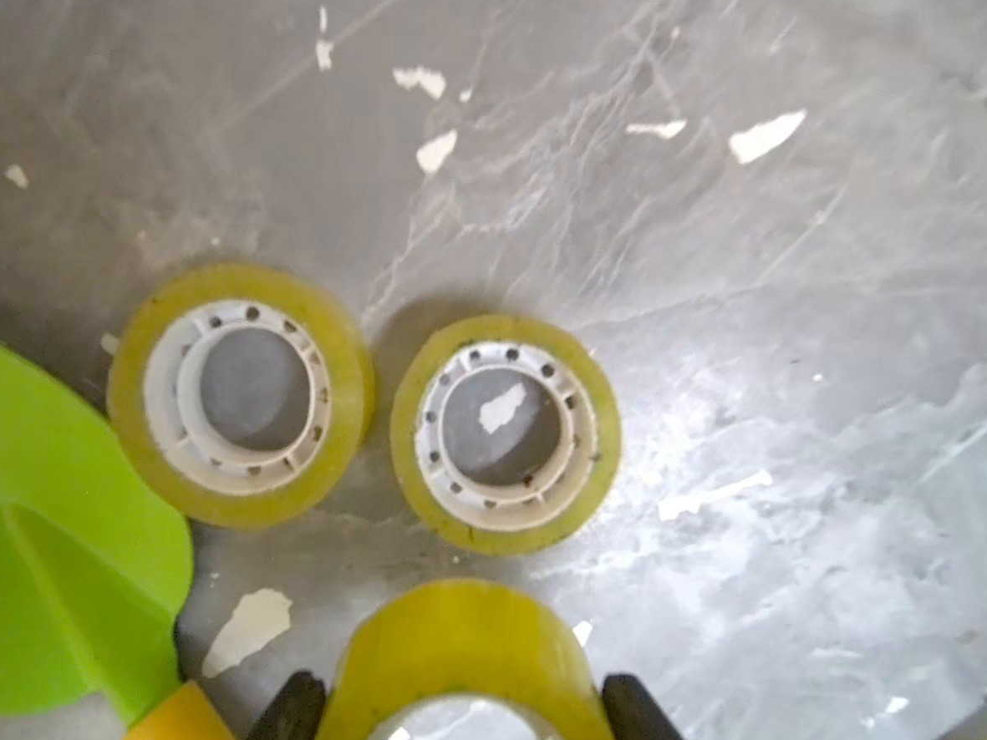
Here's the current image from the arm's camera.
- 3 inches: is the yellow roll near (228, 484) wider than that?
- Nope.
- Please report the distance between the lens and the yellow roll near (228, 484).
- 4.4 inches.
